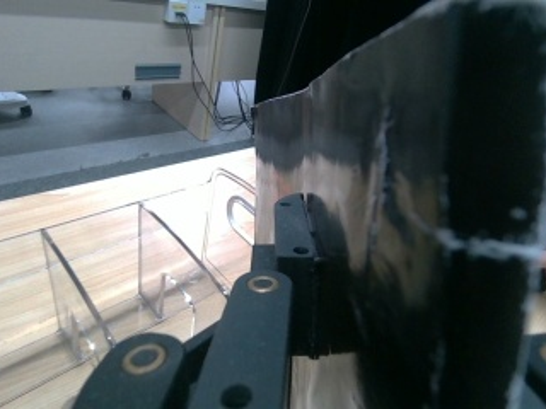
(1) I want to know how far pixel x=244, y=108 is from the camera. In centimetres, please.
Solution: 212.5
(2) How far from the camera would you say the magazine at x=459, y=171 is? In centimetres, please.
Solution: 4.0
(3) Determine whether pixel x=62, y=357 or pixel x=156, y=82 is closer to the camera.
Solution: pixel x=62, y=357
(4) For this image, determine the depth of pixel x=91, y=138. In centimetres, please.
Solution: 173.3
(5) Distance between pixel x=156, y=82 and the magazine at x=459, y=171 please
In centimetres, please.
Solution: 175.4
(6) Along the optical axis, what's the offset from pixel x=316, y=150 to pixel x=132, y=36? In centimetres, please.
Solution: 134.8
